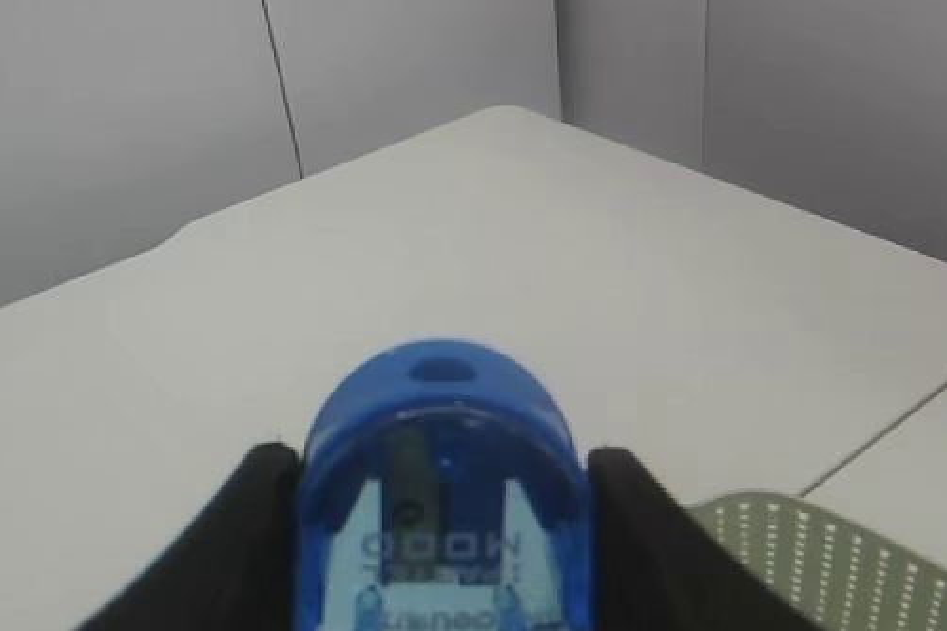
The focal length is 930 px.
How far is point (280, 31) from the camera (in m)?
0.864
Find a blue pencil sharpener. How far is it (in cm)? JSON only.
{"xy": [442, 559], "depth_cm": 10.8}
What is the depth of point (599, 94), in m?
1.055
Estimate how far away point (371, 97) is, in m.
0.946
